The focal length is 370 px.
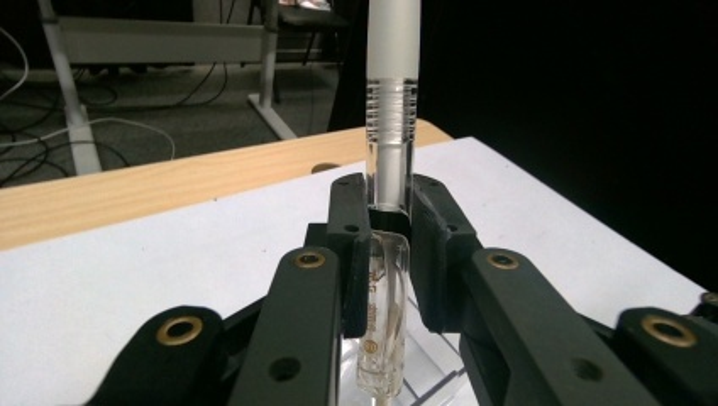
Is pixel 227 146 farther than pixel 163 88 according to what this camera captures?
No

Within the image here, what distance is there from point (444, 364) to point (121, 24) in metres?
1.649

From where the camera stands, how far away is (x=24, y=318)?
220 mm

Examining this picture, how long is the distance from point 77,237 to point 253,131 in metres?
1.492

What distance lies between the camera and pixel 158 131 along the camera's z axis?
60.09 inches

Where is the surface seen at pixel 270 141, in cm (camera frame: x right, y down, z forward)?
(-39.3, -27.7, 165.8)

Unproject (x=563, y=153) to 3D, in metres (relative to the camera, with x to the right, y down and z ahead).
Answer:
(0.452, -0.109, 0.800)

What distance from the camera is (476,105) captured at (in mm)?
1039

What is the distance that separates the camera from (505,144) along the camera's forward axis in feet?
3.149

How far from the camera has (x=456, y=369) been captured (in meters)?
0.251

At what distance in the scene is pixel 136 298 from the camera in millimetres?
245

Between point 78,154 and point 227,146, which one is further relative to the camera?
point 227,146

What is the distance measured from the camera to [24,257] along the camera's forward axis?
0.250 metres

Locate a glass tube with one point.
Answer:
[390, 127]

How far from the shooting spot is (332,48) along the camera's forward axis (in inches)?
99.44

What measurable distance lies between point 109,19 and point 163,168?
4.417 ft

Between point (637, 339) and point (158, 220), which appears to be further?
point (158, 220)

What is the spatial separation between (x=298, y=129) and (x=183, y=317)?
1.755m
